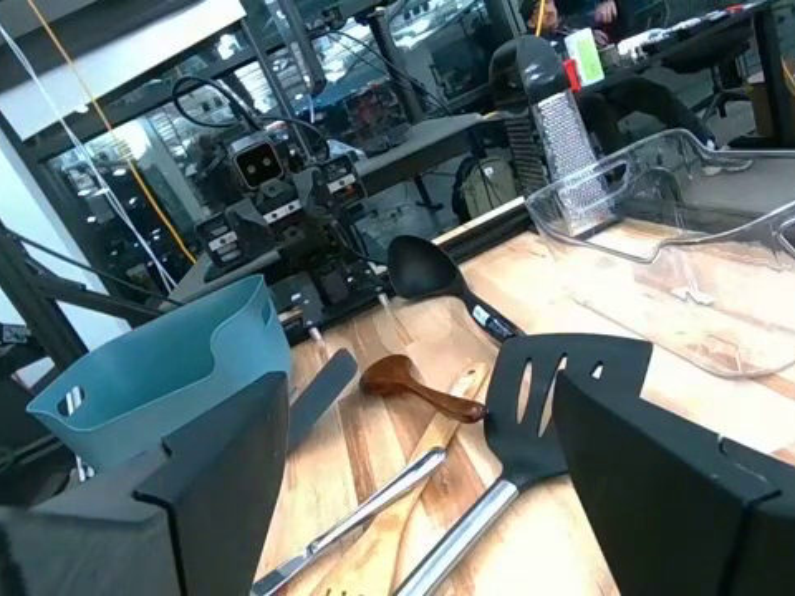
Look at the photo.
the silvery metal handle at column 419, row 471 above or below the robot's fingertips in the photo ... below
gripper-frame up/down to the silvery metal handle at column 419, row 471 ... 7.5 inches down
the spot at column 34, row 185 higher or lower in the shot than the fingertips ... higher
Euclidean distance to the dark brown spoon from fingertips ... 16.1 inches
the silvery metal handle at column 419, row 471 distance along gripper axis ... 8.5 inches
